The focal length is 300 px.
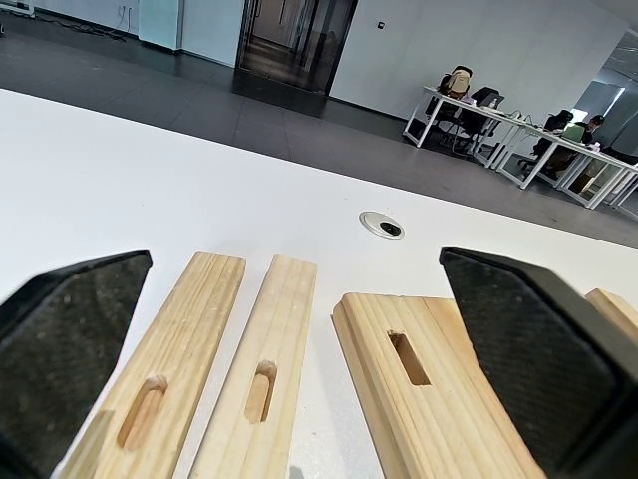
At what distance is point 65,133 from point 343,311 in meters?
0.374

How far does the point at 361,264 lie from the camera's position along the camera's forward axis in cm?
30.9

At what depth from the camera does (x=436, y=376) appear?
0.590ft

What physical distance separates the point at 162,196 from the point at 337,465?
277 mm

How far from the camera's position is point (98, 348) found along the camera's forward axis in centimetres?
7.1

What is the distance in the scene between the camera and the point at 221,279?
0.207m

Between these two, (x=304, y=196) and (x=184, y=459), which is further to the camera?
(x=304, y=196)

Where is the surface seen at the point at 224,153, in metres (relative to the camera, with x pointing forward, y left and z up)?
(0.429, 0.130, 0.141)

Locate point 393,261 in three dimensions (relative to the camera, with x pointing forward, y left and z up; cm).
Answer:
(33.2, -8.4, -1.0)

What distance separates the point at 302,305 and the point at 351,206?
24.2cm

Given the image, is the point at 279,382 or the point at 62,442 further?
the point at 279,382

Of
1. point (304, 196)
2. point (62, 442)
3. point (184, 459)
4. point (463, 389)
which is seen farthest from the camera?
point (304, 196)

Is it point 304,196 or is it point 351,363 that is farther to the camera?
point 304,196

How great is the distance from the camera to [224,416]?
0.136 m

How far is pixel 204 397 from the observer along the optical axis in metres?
0.156

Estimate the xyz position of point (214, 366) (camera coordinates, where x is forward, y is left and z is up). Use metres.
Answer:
(0.173, 0.058, -0.065)

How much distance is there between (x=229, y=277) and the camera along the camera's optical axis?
21.1 cm

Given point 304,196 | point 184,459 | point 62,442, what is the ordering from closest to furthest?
point 62,442 < point 184,459 < point 304,196

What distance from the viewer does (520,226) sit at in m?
0.585

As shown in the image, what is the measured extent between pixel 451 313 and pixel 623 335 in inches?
7.70

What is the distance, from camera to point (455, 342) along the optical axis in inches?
8.24

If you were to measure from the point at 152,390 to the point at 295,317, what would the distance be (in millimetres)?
87

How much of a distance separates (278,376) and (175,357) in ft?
0.174
